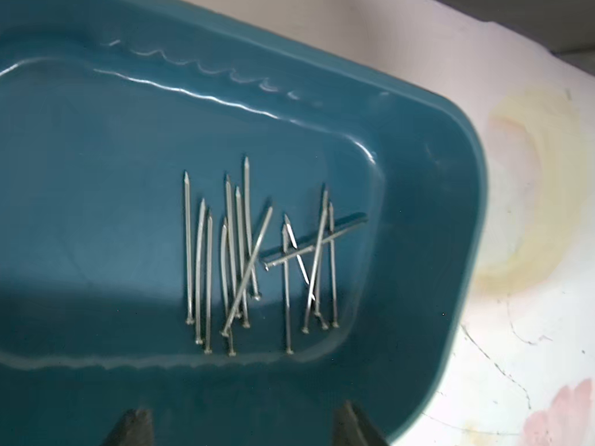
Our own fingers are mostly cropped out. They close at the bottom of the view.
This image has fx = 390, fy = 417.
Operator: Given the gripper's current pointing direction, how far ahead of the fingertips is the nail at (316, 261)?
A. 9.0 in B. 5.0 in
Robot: B
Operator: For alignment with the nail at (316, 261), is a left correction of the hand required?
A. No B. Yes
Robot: A
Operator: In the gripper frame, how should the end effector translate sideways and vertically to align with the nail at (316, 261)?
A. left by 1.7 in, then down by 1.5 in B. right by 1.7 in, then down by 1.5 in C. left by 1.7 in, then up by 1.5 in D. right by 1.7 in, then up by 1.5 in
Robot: B
